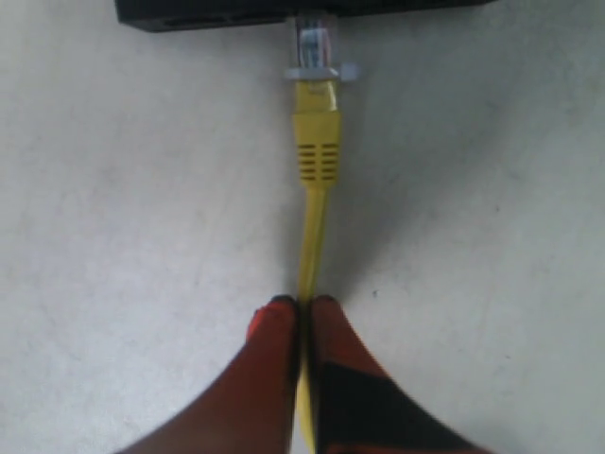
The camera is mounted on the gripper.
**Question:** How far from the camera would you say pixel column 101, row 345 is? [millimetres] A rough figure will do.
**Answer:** About 134 millimeters.

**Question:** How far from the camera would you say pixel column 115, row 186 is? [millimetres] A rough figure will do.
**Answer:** About 123 millimeters.

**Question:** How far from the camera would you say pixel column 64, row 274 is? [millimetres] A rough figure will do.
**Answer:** About 129 millimeters.

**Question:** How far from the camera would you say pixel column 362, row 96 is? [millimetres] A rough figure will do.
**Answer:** About 120 millimeters.

